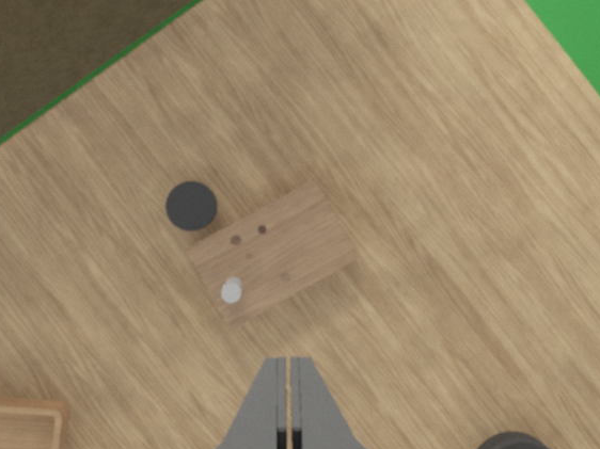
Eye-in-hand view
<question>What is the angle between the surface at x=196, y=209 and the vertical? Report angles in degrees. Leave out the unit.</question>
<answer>90</answer>
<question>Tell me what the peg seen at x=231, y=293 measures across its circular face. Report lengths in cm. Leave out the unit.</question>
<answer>1.6</answer>
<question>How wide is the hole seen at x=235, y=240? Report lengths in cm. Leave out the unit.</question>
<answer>1.0</answer>
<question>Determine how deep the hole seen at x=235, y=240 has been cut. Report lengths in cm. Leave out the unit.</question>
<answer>0.4</answer>
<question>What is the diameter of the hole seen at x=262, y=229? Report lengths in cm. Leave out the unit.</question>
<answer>0.8</answer>
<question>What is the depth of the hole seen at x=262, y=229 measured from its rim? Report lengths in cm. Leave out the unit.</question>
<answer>0.6</answer>
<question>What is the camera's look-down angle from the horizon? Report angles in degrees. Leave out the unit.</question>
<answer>86</answer>
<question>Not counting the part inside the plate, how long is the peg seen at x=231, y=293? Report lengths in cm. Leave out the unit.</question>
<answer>4.7</answer>
